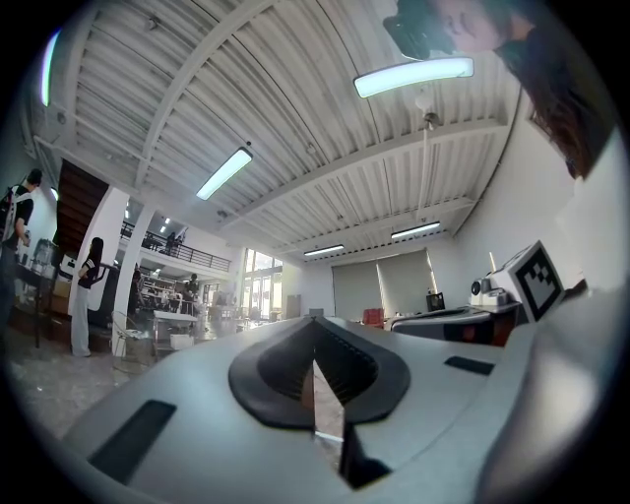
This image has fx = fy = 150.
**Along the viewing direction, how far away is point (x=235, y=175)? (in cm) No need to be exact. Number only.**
198

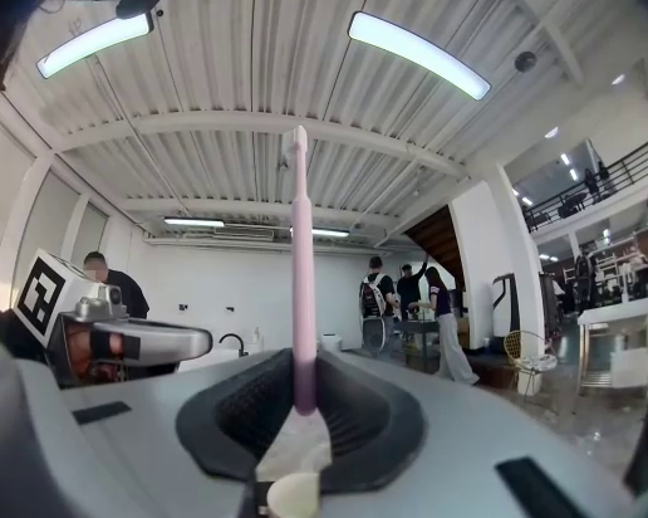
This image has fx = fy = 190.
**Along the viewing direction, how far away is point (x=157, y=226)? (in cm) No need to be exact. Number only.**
365

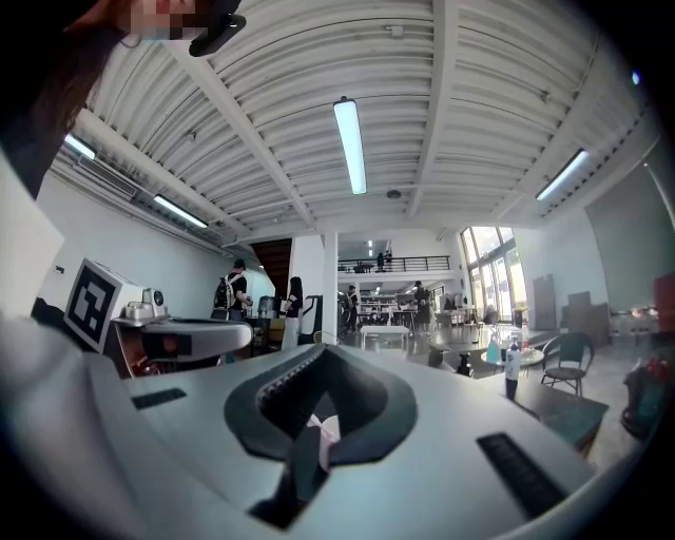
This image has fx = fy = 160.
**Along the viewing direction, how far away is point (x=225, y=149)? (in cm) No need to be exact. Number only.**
153

